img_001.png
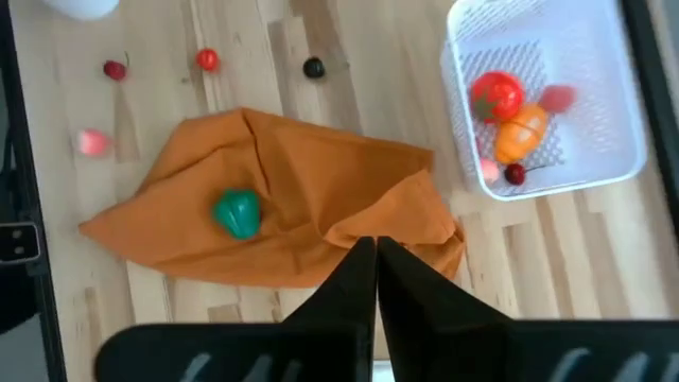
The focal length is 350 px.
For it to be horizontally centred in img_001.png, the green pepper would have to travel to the right.
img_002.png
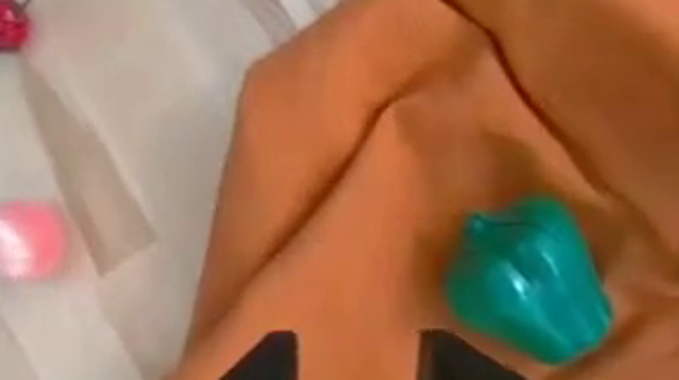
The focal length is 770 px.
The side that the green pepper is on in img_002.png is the right.
